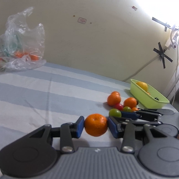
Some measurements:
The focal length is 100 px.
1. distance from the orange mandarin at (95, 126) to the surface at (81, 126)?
2.1 centimeters
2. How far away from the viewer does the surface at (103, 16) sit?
36.0 centimeters
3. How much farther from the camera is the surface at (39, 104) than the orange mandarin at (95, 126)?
6.9 centimeters
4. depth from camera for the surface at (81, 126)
12.4 centimeters
